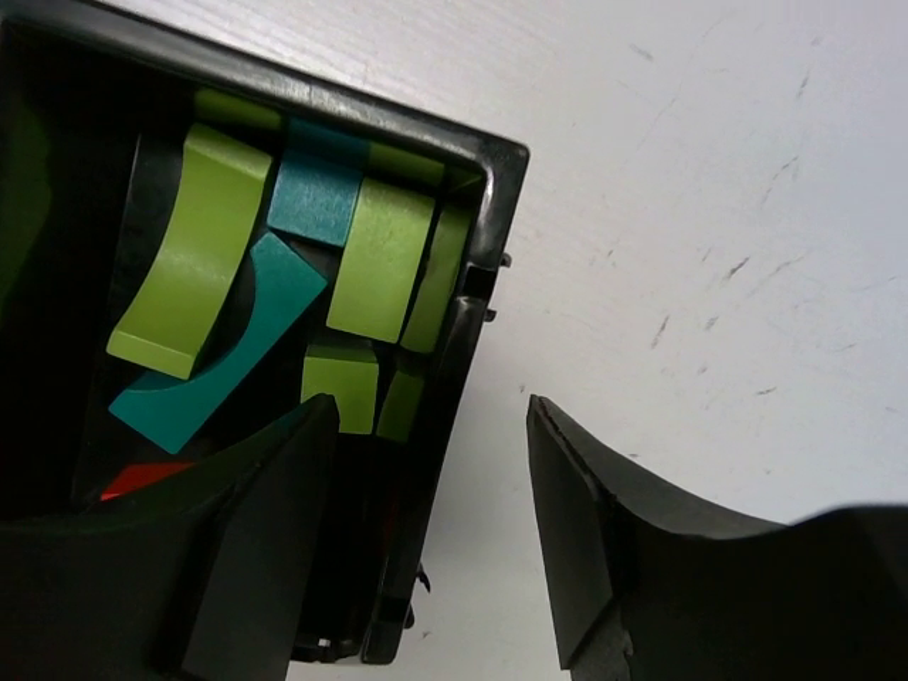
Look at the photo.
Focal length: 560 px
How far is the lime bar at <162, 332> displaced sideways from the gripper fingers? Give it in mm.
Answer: 84 to the left
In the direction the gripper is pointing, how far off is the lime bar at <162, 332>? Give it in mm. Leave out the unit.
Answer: 30
